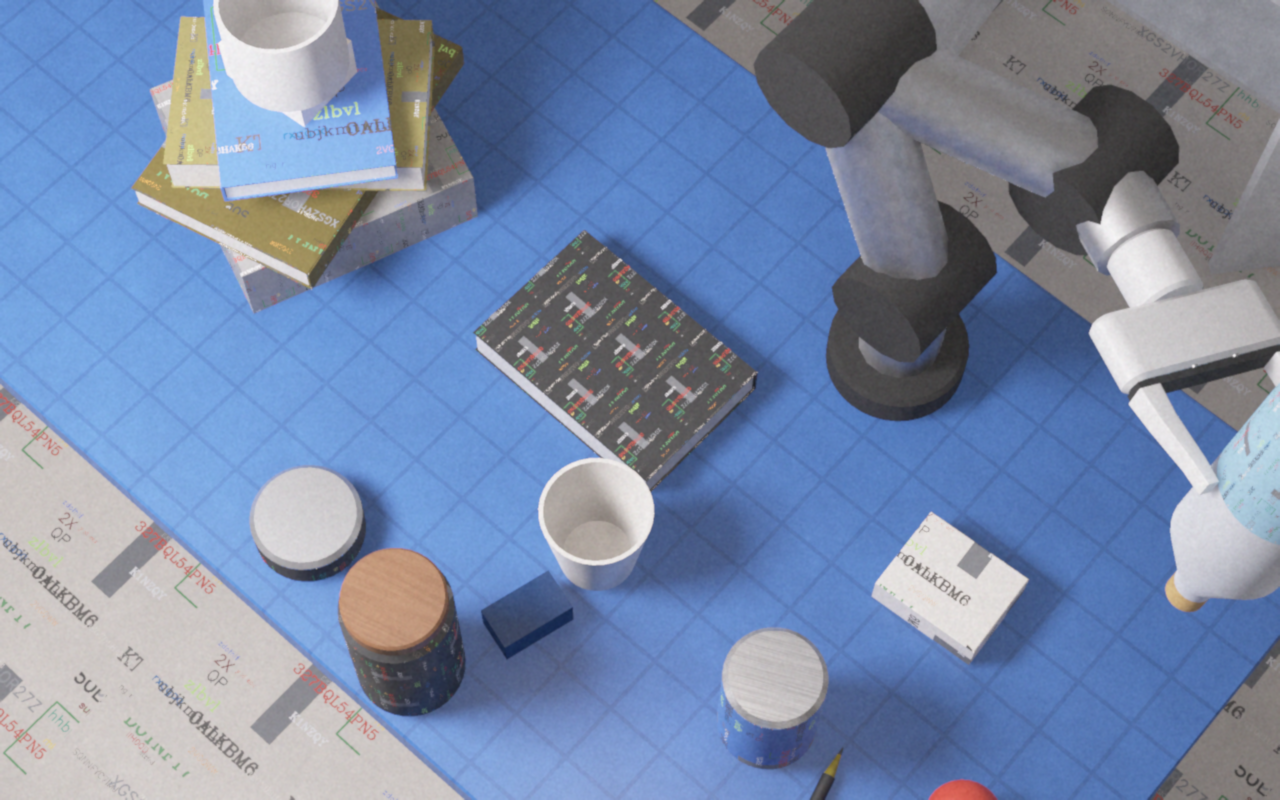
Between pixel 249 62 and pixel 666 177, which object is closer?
pixel 249 62

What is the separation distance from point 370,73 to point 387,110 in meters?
0.036

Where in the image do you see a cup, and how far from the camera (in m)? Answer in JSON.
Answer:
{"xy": [596, 521], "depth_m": 1.726}

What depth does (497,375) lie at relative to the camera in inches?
70.19

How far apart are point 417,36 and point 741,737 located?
0.605 meters

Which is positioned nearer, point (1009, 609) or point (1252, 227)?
point (1009, 609)

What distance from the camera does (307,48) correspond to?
1602mm

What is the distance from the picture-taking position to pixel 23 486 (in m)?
2.448

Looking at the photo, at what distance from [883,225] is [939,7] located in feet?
3.126

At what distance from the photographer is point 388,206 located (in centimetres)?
177.4

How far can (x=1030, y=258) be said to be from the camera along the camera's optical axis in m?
2.576

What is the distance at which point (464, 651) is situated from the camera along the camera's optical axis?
1.673 m

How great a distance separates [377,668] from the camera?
1563 mm

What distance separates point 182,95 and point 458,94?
0.826 ft

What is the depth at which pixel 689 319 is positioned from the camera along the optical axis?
1.771 metres

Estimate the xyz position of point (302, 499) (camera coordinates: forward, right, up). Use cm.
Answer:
(169.9, -25.5, -7.5)

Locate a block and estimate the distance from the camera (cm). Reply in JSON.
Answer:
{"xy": [527, 614], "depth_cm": 166.8}

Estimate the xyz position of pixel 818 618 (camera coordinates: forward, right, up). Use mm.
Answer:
(1698, 135, -165)

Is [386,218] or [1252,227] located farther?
[1252,227]
